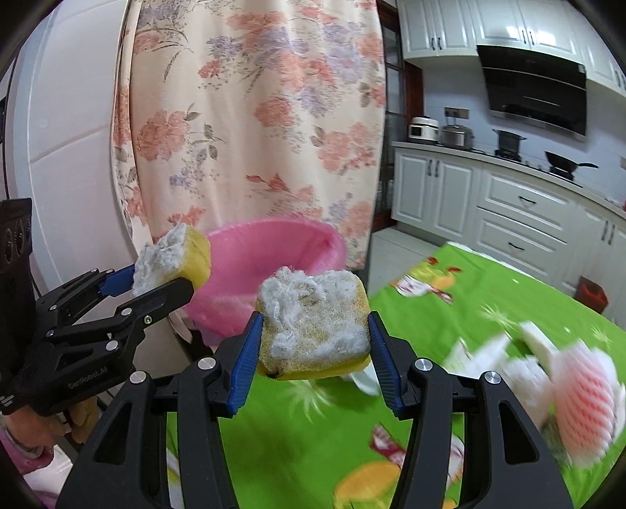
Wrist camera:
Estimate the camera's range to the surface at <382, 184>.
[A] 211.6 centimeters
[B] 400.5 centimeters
A
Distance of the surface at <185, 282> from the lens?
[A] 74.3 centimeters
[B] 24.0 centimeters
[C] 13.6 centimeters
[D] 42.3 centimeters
C
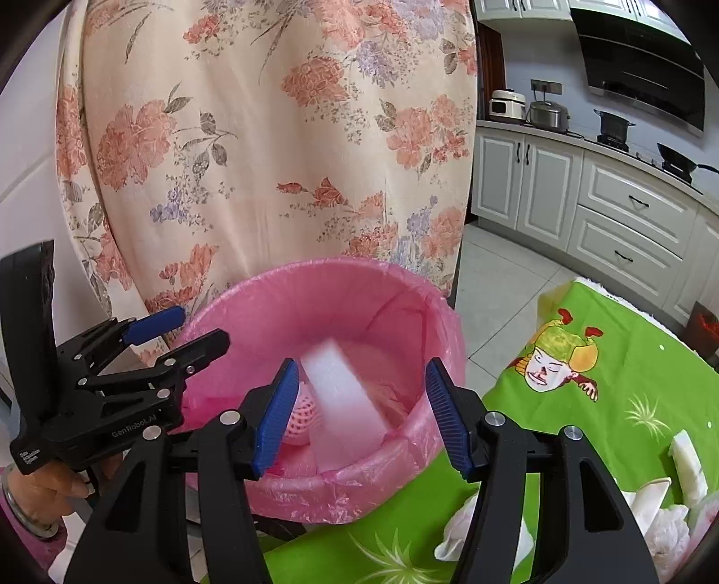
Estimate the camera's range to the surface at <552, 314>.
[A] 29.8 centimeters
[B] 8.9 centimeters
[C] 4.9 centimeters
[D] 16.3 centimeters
A
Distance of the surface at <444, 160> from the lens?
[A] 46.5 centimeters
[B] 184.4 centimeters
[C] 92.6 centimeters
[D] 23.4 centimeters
A
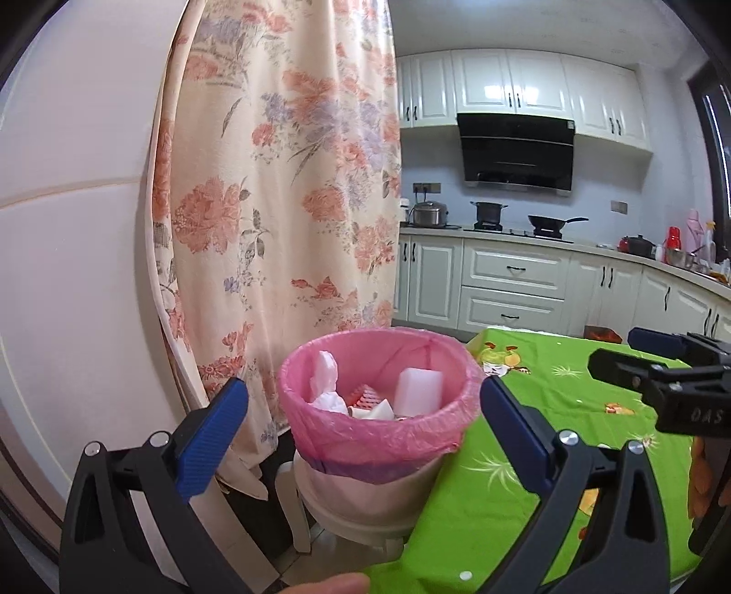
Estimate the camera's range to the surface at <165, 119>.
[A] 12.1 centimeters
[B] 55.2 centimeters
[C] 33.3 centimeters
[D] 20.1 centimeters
D
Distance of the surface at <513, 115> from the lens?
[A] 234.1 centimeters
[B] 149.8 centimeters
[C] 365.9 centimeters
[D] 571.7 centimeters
B
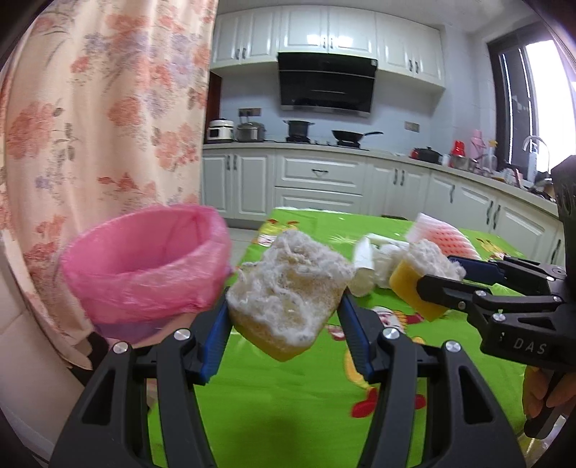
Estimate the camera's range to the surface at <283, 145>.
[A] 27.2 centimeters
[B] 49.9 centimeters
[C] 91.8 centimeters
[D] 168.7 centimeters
D
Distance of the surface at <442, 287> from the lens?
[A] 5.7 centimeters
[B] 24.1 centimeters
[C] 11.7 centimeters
C
